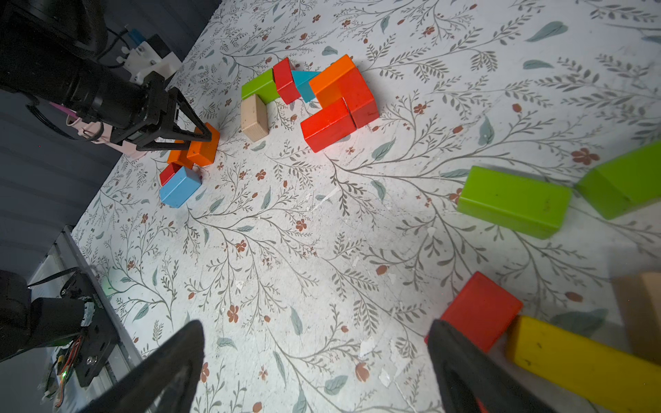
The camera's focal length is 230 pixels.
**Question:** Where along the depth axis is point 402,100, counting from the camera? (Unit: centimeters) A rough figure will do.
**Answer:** That's 27 cm.

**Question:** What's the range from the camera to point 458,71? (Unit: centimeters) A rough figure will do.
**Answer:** Maybe 26 cm.

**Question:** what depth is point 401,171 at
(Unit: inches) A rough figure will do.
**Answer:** Point 401,171 sits about 10 in away.

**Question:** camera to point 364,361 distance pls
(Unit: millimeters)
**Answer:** About 195 mm from the camera.

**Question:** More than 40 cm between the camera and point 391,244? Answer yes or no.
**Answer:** no

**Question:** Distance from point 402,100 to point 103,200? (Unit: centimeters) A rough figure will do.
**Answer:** Straight line: 63 cm.

